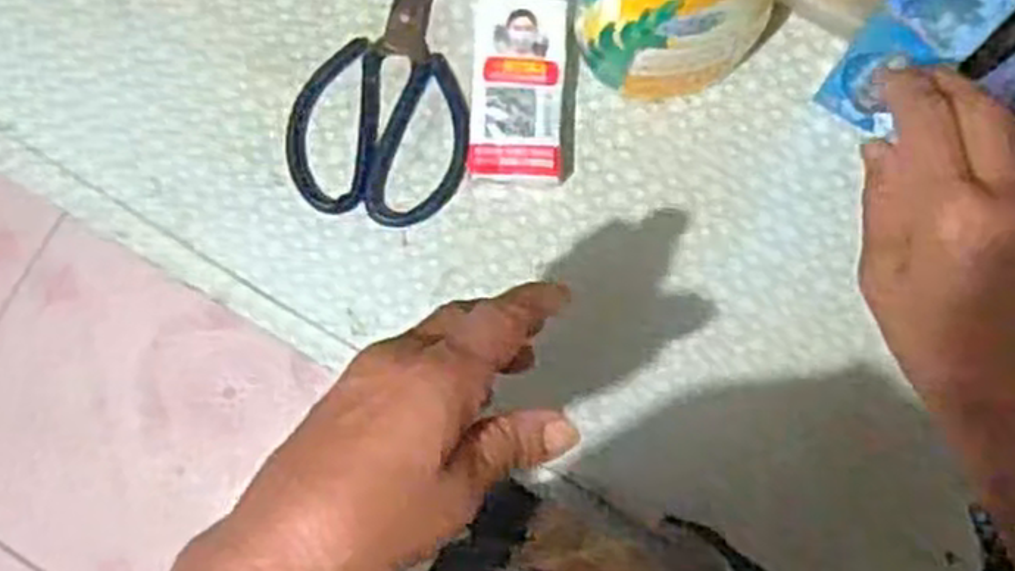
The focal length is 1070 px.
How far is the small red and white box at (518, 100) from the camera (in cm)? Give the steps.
Endpoints: (524, 0), (518, 182)
Actual size ≈ 10.4 cm
Size in pixels = √((524 - 518)² + (182 - 0)²) = 182 px
Depth = focal length · actual size / size in pixels = 1070 · 10.4 / 182 = 61.1 cm
